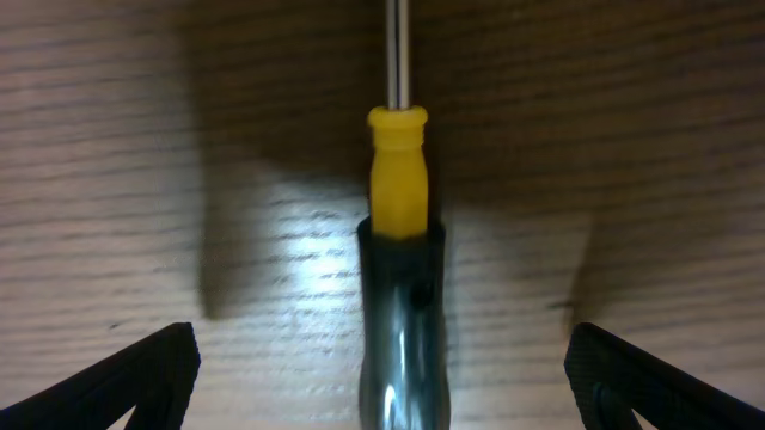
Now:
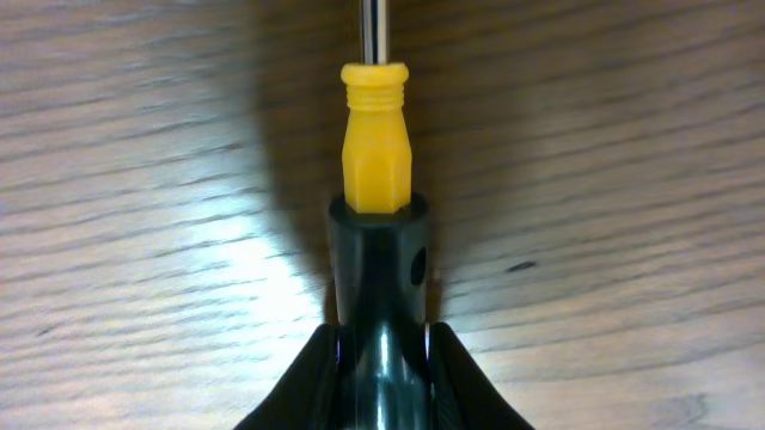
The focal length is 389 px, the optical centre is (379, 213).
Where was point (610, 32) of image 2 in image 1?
[660, 104]
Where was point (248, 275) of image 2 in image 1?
[306, 291]
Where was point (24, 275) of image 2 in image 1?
[108, 273]
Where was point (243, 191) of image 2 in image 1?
[315, 215]
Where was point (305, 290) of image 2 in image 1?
[356, 309]
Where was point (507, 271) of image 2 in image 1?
[547, 308]
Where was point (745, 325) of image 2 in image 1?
out of view
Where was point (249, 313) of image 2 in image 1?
[301, 326]
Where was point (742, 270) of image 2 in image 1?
out of view
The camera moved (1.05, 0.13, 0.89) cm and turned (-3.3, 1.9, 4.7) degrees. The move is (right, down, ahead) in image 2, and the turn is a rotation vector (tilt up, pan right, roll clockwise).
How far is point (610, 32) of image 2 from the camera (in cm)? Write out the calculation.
In image 1: (660, 104)
Lens distortion: small
Without the rotation = (660, 104) rotated by (3.3, -1.9, -4.7) degrees = (635, 60)
Shift in y = 60 - 32 = 28 px
Pixels from centre = 60 - 213 = -153 px
Depth = (focal length × move down - pixels from centre × move ahead) / shift = (389 × 0.13 - (-153) × 0.89) / 28 = (50.57 - (-136.17)) / 28 = 186.74 / 28 = 6.7 cm
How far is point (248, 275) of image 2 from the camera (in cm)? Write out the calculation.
In image 1: (306, 291)
Lens distortion: small
Without the rotation = (306, 291) rotated by (3.3, -1.9, -4.7) degrees = (299, 275)
Shift in x = 299 - 248 = 51 px
Pixels from centre = 299 - 379 = -80 px
Depth = (focal length × move right - pixels from centre × move ahead) / shift = (389 × 1.05 - (-80) × 0.89) / 51 = (408.45 - (-71.2)) / 51 = 479.65 / 51 = 9.4 cm
